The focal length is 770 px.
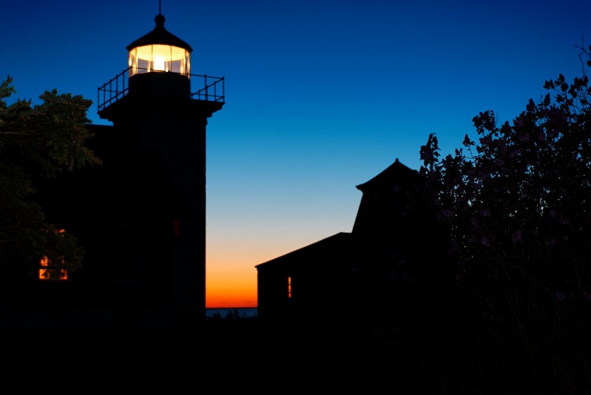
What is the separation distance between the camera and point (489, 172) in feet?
31.8

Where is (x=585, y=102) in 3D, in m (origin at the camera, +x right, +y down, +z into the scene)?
(3.63, -1.19, 9.62)

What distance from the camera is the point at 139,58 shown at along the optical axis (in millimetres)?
31500

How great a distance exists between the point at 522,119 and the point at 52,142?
22.0 ft

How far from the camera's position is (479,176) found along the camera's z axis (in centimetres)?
995

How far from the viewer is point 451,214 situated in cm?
1025

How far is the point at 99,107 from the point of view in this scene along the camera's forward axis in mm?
32406

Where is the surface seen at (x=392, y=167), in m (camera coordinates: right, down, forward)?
(3.84, -1.17, 30.42)

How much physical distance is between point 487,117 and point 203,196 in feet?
70.1

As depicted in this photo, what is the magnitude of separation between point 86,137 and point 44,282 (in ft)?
44.9

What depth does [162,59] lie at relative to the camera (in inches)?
1233

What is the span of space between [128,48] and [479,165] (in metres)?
24.6

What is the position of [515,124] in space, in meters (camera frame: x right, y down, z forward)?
(2.77, -0.92, 9.70)

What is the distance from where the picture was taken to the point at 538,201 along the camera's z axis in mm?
9461

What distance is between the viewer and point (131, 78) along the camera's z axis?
3128 cm

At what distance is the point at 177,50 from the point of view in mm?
31609
